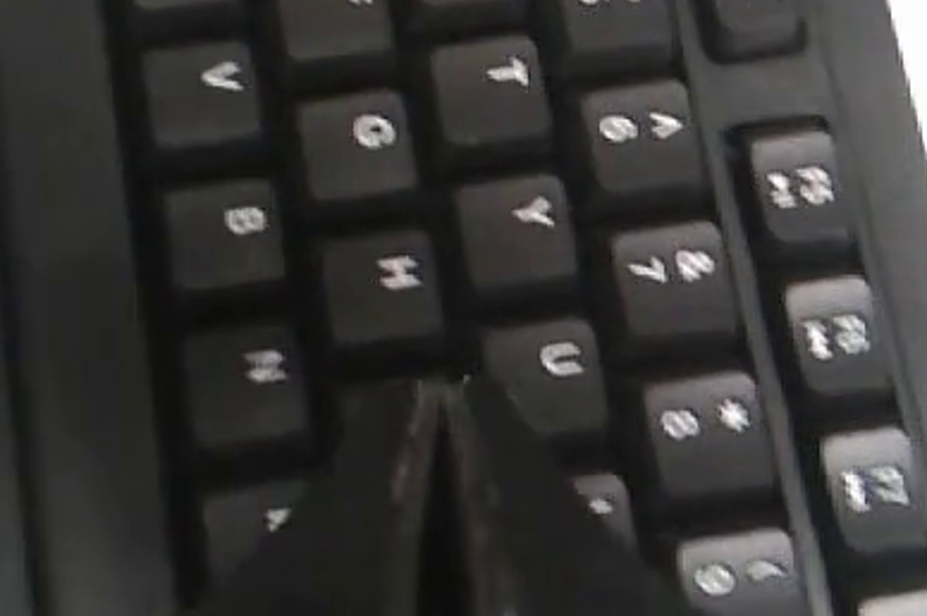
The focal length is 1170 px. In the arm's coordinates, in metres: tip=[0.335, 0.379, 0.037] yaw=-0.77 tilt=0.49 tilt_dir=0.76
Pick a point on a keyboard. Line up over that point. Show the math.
Keyboard: pixel (326, 32)
Going straight down, the gripper lands at: (425, 498)
Gap right in the picture ≈ -0.015 m
Gap up in the picture ≈ 0.060 m
Picture right, in the arm's axes = (cos(yaw), sin(yaw)) = (cos(-0.77), sin(-0.77)) = (0.718, -0.696)
Picture up, in the arm's axes = (-sin(yaw), cos(yaw)) = (0.696, 0.718)
Move = gap right × picture right + gap up × picture up = -0.015 × (0.718, -0.696) + 0.060 × (0.696, 0.718) = (0.031, 0.054) m
New position = tip + move = (0.335, 0.379) + (0.031, 0.054) = (0.366, 0.433) m
Distance to move = √(0.031² + 0.054²) = 0.062 m
Already lined up (within 0.02 m)? 0.062 ≥ 0.02, so no
